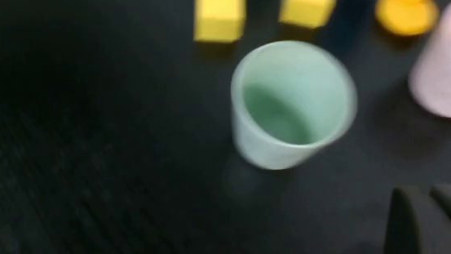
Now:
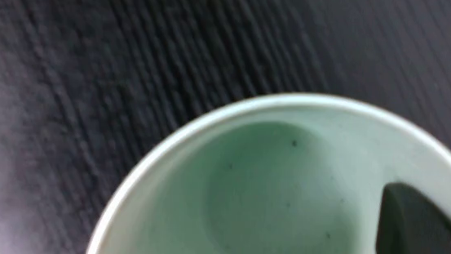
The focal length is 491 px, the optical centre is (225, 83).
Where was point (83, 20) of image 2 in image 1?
[175, 77]
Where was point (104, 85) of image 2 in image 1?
[192, 103]
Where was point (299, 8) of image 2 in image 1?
hidden
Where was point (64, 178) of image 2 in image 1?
[184, 146]
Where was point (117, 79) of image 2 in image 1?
[198, 99]
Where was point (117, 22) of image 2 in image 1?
[193, 74]
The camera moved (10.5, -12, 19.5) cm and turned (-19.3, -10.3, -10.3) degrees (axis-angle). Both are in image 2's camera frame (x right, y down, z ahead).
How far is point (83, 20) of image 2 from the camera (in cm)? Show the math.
Same point in image 1: (175, 77)
Lens distortion: small
Without the rotation = (175, 77) rotated by (19.3, 10.3, 10.3) degrees = (281, -96)
Disparity in x = 281 - 83 = 198 px
Pixels from centre = 281 - 225 = 56 px
Depth = (focal length · move right - pixels from centre · move ahead) / disparity = (491 · 10.5 - 56 · 19.5) / 198 = (5155.5 - 1092) / 198 = 4063.5 / 198 = 20.5 cm
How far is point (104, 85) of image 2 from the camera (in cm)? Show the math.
Same point in image 1: (192, 103)
Lens distortion: small
Without the rotation = (192, 103) rotated by (19.3, 10.3, 10.3) degrees = (294, -65)
Disparity in x = 294 - 104 = 190 px
Pixels from centre = 294 - 225 = 69 px
Depth = (focal length · move right - pixels from centre · move ahead) / disparity = (491 · 10.5 - 69 · 19.5) / 190 = (5155.5 - 1345.5) / 190 = 3810 / 190 = 20.1 cm
